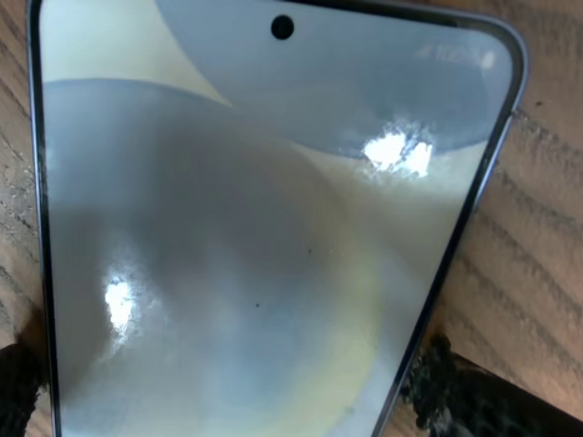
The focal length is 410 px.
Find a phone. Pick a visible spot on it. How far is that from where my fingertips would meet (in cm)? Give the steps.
Where the fingertips would meet: at (228, 367), depth ~ 9.5 cm
Phone: at (269, 132), depth ~ 7.1 cm
Forward = object depth - fingertip depth = 7.1 - 9.5 = -2.4 cm
Right of the fingertips ~ 0.7 cm
Down from the fingertips ~ -5.0 cm
Total distance = sqrt(forward**2 + right**2 + down**2) = sqrt((-2.4)**2 + 0.7**2 + (-5.0)**2) = 5.6 cm
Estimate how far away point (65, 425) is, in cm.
9.9
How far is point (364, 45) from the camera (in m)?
0.07
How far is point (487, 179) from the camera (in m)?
0.08
